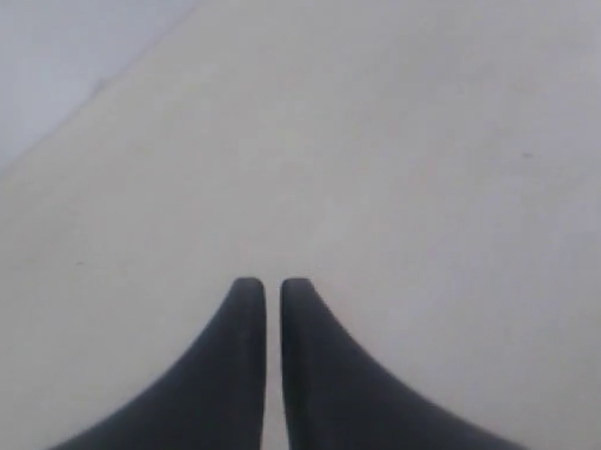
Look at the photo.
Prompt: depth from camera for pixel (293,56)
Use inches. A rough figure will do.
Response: Somewhere near 19 in.

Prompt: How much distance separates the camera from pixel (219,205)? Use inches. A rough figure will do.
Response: 16 in, roughly.

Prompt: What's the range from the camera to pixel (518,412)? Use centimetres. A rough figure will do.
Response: About 29 cm from the camera.

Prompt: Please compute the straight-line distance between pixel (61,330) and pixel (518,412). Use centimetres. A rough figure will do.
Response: Around 26 cm.

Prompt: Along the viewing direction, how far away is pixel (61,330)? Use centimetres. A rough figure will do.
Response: About 36 cm.

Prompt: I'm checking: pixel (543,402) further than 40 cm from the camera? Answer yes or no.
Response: no

